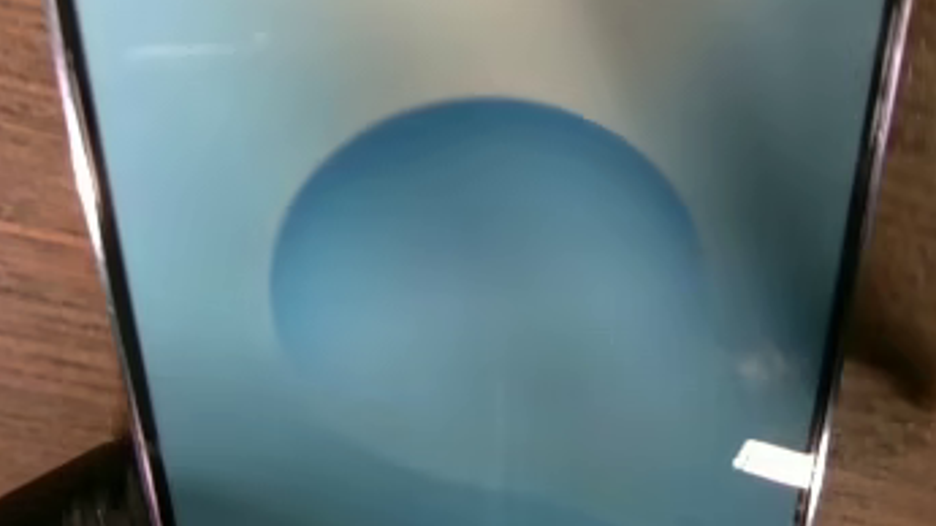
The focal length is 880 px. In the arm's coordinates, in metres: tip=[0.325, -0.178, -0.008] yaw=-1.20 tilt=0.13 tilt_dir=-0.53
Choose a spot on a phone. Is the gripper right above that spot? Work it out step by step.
Phone: pixel (478, 6)
Going straight down, the gripper lands at: (574, 480)
Error right in the image ~ -0.009 m
Error up in the image ~ 0.052 m
Image right, in the arm's axes = (cos(yaw), sin(yaw)) = (cos(-1.20), sin(-1.20)) = (0.362, -0.932)
Image up, in the arm's axes = (-sin(yaw), cos(yaw)) = (0.932, 0.362)
Move = error right * image right + error up * image up = -0.009 * (0.362, -0.932) + 0.052 * (0.932, 0.362) = (0.045, 0.027) m
New position = tip + move = (0.325, -0.178) + (0.045, 0.027) = (0.370, -0.151) m
Length of the move = sqrt(0.045**2 + 0.027**2) = 0.052 m
Lined up (within 0.02 m)? 0.052 >= 0.02, so no
